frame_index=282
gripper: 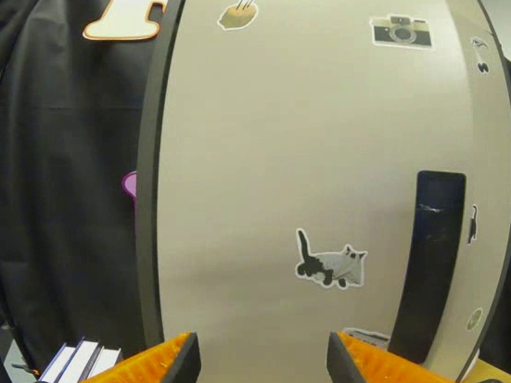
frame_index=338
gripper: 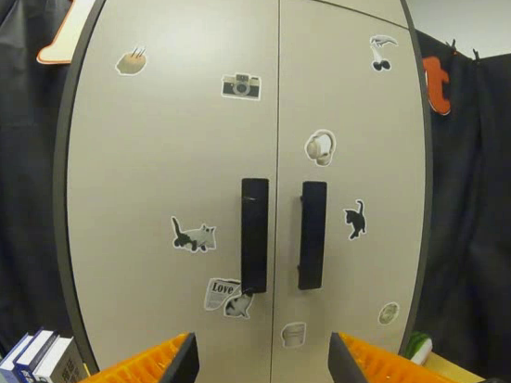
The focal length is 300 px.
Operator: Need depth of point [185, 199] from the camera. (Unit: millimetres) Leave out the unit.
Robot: 328
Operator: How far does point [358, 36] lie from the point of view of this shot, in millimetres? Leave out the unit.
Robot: 383
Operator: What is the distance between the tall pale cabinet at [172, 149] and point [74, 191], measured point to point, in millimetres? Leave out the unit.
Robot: 129
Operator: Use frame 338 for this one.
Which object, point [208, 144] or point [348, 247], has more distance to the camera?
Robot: point [348, 247]
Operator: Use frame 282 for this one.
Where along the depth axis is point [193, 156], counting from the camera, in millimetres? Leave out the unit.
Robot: 251
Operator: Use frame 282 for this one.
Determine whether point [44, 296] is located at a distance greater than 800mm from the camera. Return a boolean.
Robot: False
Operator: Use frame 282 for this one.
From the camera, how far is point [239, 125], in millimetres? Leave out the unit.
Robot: 248
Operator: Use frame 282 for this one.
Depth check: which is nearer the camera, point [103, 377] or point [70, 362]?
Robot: point [103, 377]
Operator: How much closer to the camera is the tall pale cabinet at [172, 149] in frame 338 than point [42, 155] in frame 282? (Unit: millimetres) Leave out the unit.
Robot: 187
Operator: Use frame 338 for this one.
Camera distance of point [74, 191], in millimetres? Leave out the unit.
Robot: 295
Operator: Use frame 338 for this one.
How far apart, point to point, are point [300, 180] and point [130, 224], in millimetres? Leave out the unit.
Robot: 211
